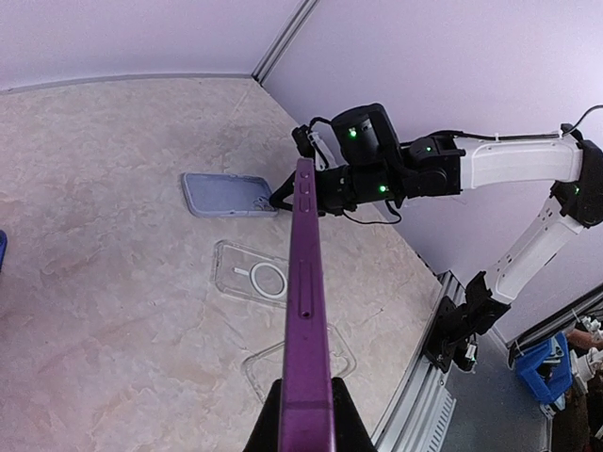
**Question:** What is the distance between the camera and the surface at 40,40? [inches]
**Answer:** 13.6 inches

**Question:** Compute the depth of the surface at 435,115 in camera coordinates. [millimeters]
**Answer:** 682 millimeters

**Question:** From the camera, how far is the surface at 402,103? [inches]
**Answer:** 28.2 inches

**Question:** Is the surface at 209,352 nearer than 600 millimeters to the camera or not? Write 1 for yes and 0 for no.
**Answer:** 1

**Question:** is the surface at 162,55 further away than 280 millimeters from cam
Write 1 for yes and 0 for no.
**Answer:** 1

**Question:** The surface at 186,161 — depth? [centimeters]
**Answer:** 48.8 centimeters

